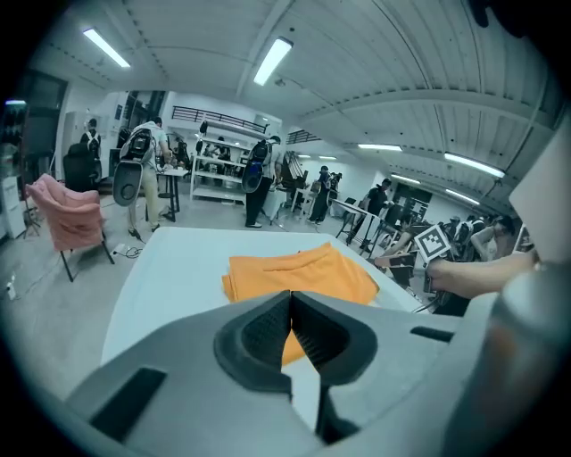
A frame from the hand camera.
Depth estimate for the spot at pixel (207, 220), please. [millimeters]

It's roughly 2122 mm from the lens.

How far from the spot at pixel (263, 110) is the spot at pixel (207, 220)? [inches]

Estimated: 133.1 in.

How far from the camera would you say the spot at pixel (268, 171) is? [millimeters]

It's about 2025 mm away.

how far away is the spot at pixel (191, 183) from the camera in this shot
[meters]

Estimated at 2.558 m.

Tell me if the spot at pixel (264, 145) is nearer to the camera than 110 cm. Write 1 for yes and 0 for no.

0

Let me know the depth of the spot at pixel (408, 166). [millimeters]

Estimated at 3674 mm.

